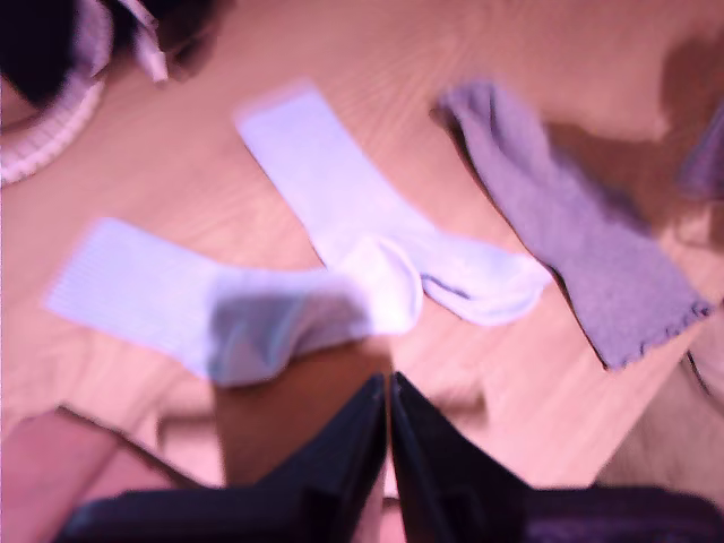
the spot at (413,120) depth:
399 millimeters.
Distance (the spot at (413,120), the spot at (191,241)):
190 millimeters.
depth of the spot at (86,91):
379 millimeters.
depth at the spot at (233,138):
386 millimeters.
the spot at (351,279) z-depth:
306 millimeters.
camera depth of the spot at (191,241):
353 millimeters.
